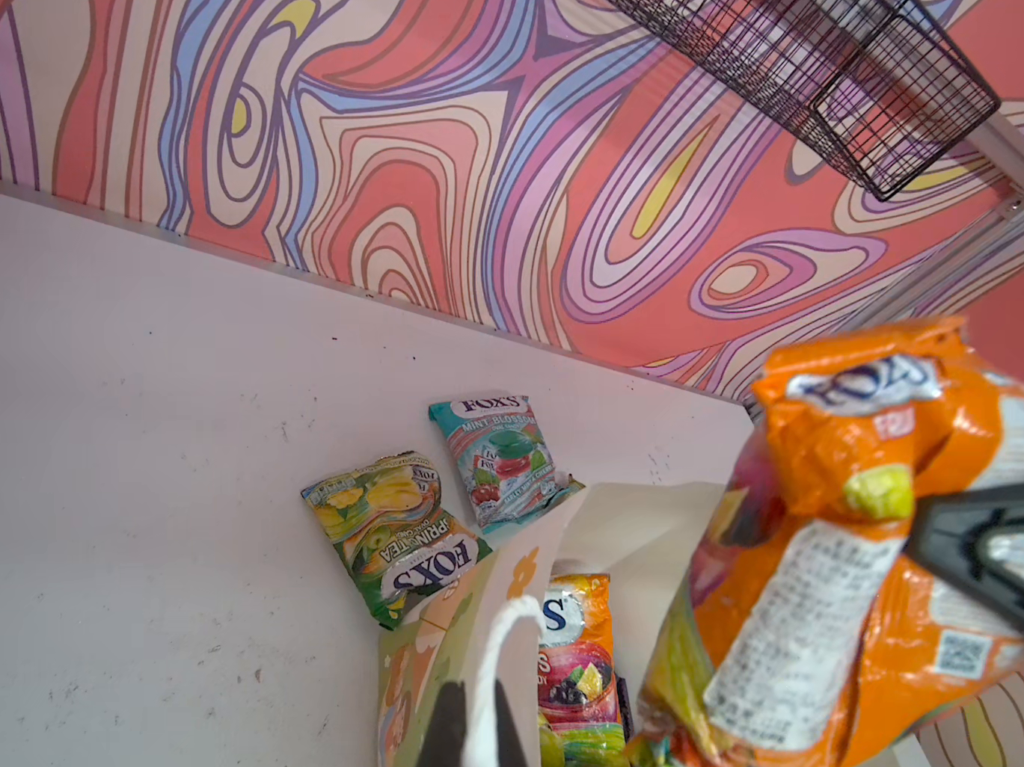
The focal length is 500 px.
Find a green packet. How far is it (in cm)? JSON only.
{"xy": [402, 545], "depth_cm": 41.2}
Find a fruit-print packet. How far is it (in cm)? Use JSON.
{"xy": [512, 477], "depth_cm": 53.5}
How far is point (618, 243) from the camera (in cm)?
67.1
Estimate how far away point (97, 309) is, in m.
0.46
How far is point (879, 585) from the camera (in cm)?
13.2
